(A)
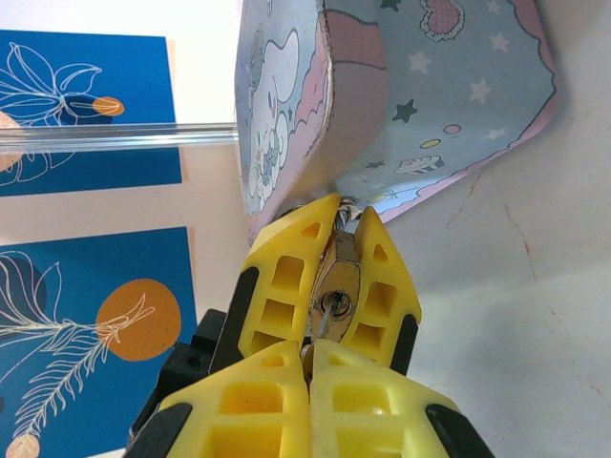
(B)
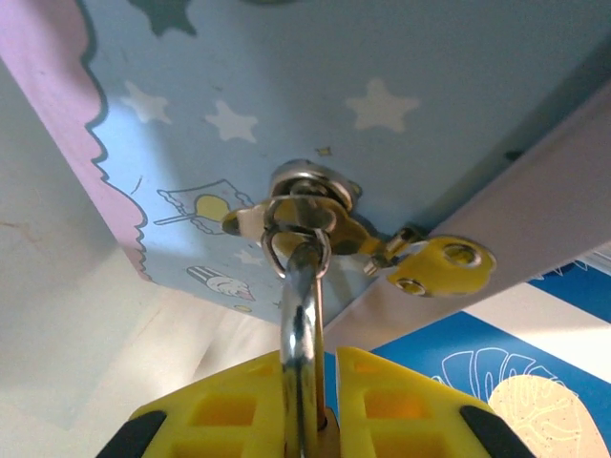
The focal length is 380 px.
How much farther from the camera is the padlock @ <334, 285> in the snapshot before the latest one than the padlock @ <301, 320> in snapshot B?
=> 0.045 m
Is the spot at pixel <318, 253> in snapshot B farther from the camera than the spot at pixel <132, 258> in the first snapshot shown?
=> No
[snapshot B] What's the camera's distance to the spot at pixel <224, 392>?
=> 0.071 m
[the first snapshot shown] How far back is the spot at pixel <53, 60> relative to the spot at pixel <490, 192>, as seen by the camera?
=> 0.514 m
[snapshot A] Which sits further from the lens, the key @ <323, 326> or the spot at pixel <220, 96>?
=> The spot at pixel <220, 96>
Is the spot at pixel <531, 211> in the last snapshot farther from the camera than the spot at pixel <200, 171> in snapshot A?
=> No
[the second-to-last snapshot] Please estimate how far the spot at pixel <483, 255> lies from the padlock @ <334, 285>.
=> 0.081 m
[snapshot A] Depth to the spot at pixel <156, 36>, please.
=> 0.655 m
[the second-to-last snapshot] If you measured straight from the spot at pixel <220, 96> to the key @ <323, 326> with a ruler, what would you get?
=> 0.808 m
